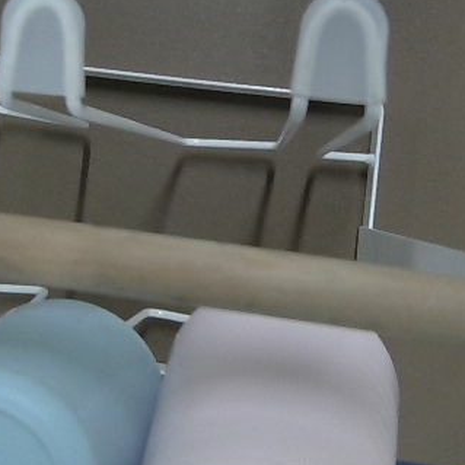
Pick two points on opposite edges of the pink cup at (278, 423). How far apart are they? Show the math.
Real size ≈ 6.7 cm
Edge pixels: (154, 417), (397, 430)
Apparent size = √((397 − 154)² + (430 − 417)²) = 243 px
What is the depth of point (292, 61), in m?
0.31
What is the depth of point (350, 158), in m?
0.30
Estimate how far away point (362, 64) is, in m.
0.15
